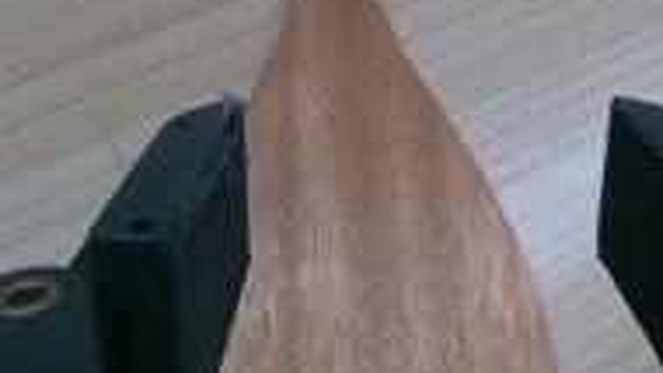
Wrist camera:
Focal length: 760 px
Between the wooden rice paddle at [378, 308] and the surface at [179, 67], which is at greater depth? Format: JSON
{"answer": "surface at [179, 67]"}
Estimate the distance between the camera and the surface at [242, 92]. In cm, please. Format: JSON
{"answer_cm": 18.2}
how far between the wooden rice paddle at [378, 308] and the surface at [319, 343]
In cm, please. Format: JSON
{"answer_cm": 1.4}
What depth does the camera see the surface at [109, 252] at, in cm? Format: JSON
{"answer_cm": 7.2}
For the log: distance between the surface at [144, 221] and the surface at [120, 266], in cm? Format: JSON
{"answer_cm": 0.5}
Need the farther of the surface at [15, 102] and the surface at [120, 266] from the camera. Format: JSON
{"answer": "surface at [15, 102]"}
